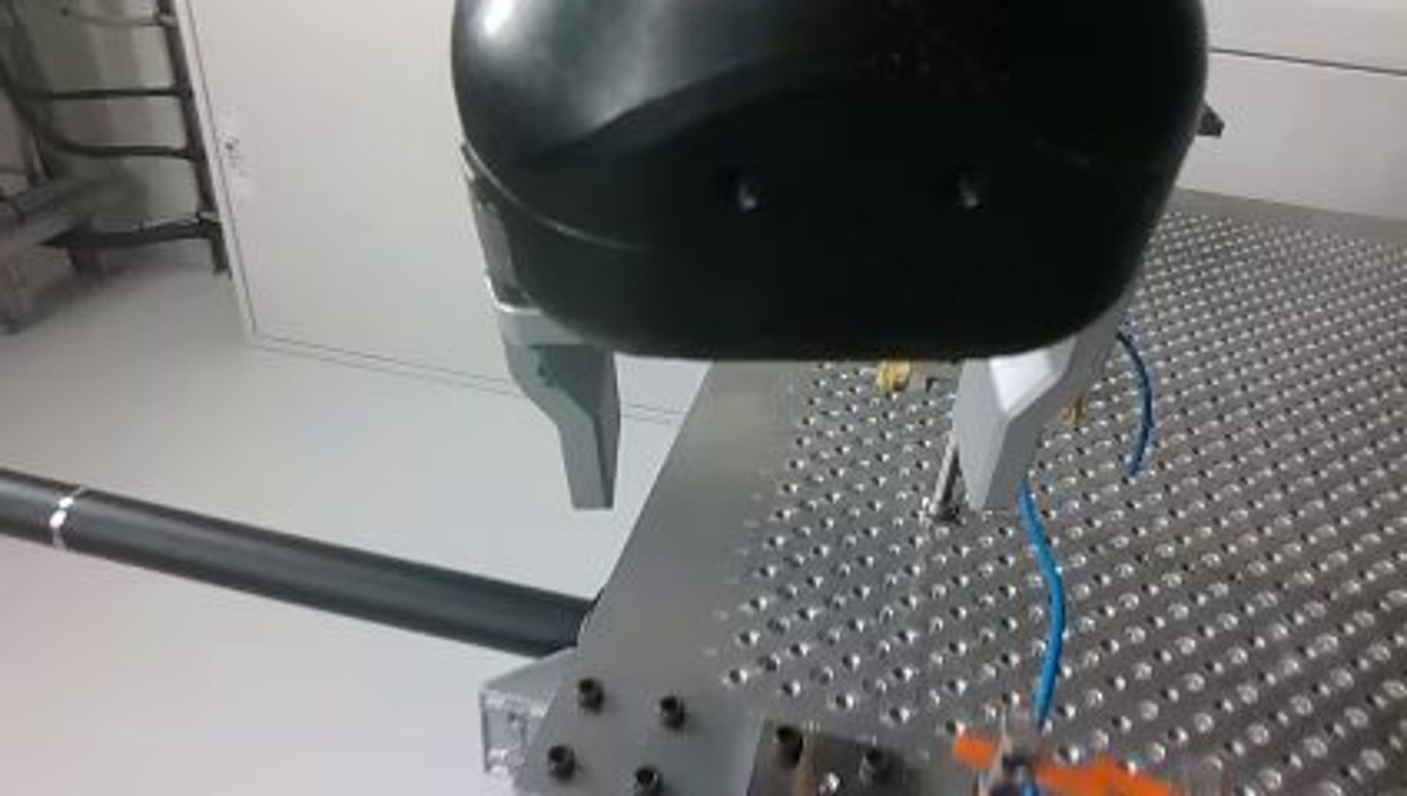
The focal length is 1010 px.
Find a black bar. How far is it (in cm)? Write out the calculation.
Location: (283, 565)
Edge pixels: (281, 598), (295, 540)
Span in the image = √((295 − 281)² + (598 − 540)²) = 60 px
Actual span ≈ 2.6 cm
Depth = focal length × actual span ÷ span in the image = 1010 × 2.6 ÷ 60 = 43.8 cm
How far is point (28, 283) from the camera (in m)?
1.914
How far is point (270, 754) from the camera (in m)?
1.192
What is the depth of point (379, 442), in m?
1.643
